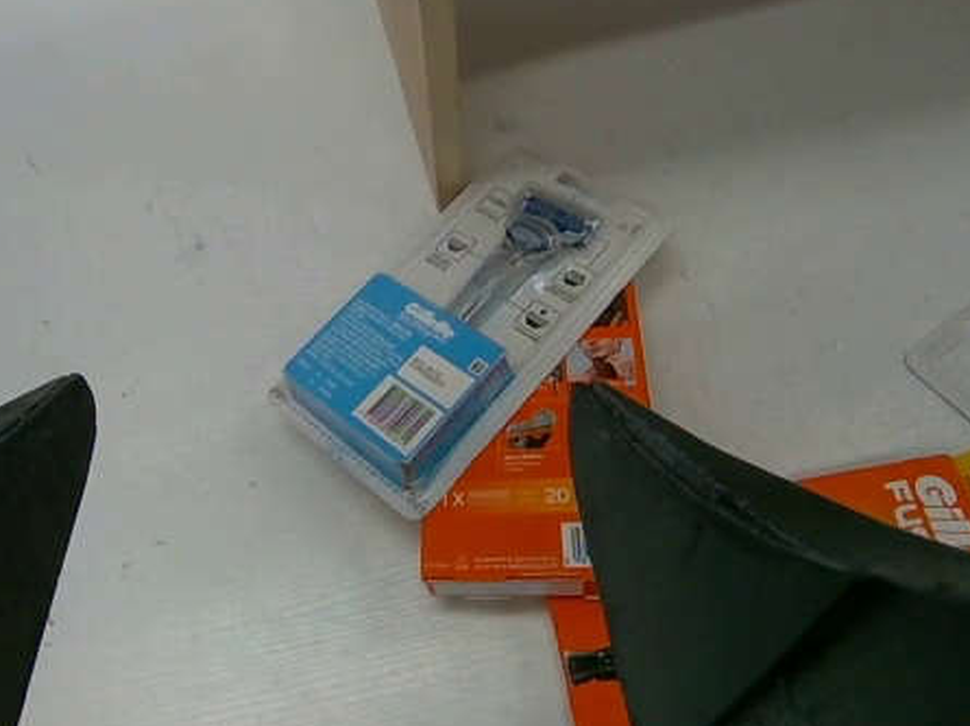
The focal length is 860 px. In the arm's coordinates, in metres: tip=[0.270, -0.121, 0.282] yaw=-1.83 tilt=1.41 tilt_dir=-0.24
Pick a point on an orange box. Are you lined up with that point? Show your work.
Orange box: at (504, 537)
Where the gripper would land, going straight down: (427, 631)
Error right in the picture ≈ 0.035 m
Error up in the picture ≈ 0.029 m
Picture right, in the arm's axes = (cos(yaw), sin(yaw)) = (cos(-1.83), sin(-1.83)) = (-0.256, -0.967)
Picture up, in the arm's axes = (-sin(yaw), cos(yaw)) = (0.967, -0.256)
Move = error right × picture right + error up × picture up = 0.035 × (-0.256, -0.967) + 0.029 × (0.967, -0.256) = (0.019, -0.041) m
Target = tip + move = (0.270, -0.121) + (0.019, -0.041) = (0.289, -0.162) m
Distance to move = √(0.019² + (-0.041)²) = 0.045 m
Lined up (within 0.02 m)? 0.045 ≥ 0.02, so no
